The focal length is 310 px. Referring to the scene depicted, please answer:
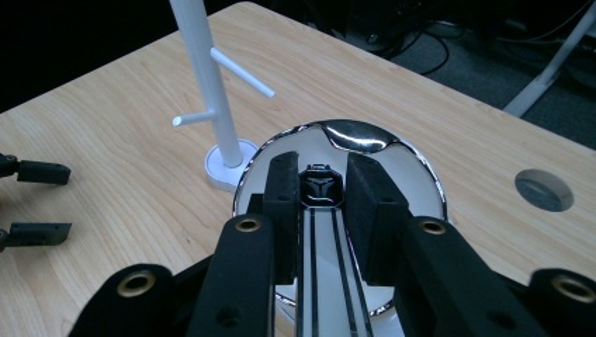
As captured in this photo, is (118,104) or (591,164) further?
(118,104)

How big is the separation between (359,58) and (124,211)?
0.36 meters

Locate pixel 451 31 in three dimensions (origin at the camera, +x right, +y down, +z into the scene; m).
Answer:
(0.825, -0.731, 1.621)

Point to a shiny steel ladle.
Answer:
[338,211]

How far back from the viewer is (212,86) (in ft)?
0.77

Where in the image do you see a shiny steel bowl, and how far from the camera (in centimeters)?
(394, 149), 18.7 centimeters

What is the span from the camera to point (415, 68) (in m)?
1.45

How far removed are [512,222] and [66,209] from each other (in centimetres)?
42.6

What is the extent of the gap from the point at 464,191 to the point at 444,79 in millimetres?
1278

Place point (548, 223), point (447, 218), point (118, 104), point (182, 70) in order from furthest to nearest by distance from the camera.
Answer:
point (182, 70), point (118, 104), point (548, 223), point (447, 218)

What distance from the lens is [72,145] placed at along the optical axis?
360 mm

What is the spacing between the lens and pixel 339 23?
142.6cm

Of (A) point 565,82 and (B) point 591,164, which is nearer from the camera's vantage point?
(B) point 591,164

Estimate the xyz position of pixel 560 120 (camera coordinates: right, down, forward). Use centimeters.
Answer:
(106.4, -19.6, 122.8)

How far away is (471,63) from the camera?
144.7cm

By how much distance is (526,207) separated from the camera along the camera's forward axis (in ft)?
0.92

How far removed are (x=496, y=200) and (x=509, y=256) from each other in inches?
2.20

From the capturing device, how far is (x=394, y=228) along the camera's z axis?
2.97 inches

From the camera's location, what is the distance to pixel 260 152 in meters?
0.21
